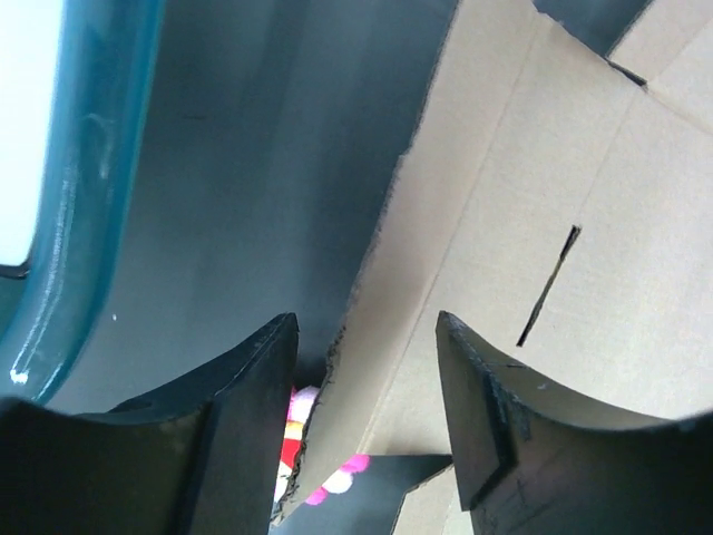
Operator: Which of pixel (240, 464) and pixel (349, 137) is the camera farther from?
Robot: Probably pixel (349, 137).
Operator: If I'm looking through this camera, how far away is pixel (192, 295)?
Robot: Maybe 17.7 centimeters.
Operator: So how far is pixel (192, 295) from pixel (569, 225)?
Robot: My estimate is 16.4 centimeters.
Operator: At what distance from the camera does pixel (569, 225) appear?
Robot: I'd estimate 19.0 centimeters.
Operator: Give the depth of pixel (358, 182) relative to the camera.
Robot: About 17.9 centimeters.
